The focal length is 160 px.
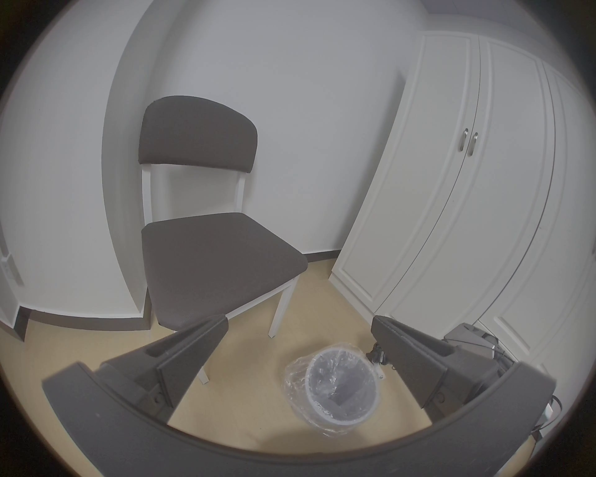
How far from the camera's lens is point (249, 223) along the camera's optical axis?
0.555m

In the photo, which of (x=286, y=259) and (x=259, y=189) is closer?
(x=286, y=259)

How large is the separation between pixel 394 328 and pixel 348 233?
1317 millimetres

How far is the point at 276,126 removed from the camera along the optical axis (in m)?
0.612

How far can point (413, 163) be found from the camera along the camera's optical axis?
24.32 inches

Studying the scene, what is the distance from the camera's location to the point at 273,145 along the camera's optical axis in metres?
0.655

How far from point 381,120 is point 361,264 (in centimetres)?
96.9

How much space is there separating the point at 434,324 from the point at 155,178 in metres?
1.326

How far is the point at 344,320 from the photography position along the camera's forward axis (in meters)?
0.837

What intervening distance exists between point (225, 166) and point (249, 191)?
0.767 ft

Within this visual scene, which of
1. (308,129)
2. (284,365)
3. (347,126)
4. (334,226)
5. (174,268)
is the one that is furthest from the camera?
(334,226)

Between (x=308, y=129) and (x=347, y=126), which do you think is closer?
(x=308, y=129)

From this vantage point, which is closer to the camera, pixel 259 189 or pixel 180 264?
pixel 180 264

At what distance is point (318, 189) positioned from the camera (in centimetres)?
92.3

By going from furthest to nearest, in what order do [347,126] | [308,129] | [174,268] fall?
1. [347,126]
2. [308,129]
3. [174,268]

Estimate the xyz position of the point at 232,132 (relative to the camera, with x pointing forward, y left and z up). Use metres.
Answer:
(0.442, 0.214, 0.347)

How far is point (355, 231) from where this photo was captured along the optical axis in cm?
92.1

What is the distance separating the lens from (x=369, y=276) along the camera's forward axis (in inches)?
33.45

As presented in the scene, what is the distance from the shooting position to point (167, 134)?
304 mm

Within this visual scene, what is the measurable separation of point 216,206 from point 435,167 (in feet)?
3.256

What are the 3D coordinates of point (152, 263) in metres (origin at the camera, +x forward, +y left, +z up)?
(0.260, 0.302, -0.050)

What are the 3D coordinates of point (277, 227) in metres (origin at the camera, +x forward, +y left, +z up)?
(0.922, 0.115, 0.069)

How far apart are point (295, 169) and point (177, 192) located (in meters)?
0.556
